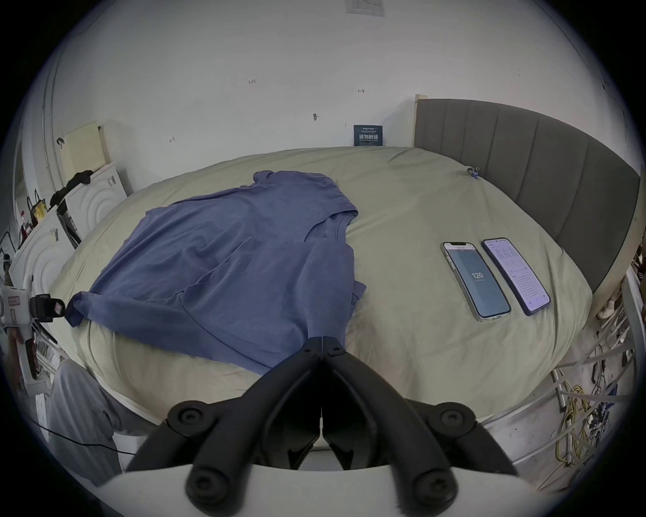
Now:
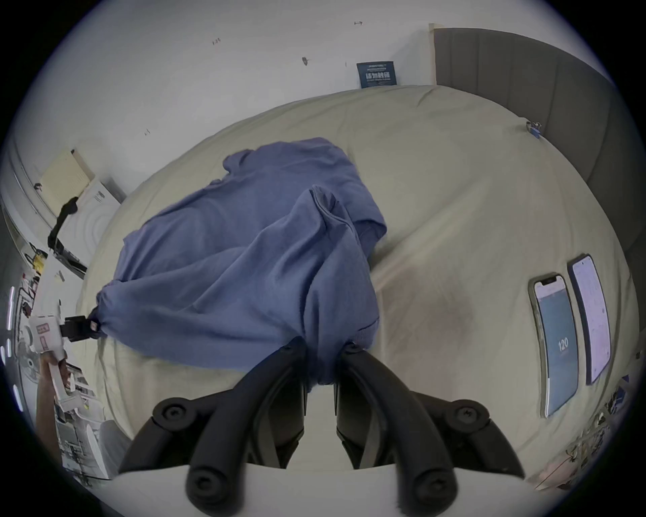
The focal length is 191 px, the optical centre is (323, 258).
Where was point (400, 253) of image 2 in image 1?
[358, 224]
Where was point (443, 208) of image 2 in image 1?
[385, 209]
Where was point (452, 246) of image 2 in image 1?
[388, 224]
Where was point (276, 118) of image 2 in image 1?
[287, 158]
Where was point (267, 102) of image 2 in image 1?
[279, 144]
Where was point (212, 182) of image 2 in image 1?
[242, 186]
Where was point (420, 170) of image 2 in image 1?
[377, 193]
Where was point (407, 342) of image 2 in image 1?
[360, 256]
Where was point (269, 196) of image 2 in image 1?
[285, 198]
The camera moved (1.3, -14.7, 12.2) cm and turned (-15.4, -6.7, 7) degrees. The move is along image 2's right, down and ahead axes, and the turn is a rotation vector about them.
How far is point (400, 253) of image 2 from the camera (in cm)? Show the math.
Match in image 1: (358, 224)
Lens distortion: small
With the camera's turn undone = (358, 224) rotated by (15.4, 6.7, -7) degrees = (378, 159)
Shift in y = 159 - 253 = -94 px
Pixels from centre = 159 - 258 = -99 px
Depth = (focal length * move down - pixels from centre * move ahead) / shift = (191 * (-14.7) - (-99) * 12.2) / (-94) = (-2807.7 - (-1207.8)) / (-94) = -1599.9 / (-94) = 17.0 cm
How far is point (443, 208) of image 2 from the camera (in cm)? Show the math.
Match in image 1: (385, 209)
Lens distortion: too large to triangulate
Depth by eye ≈ 17.8 cm
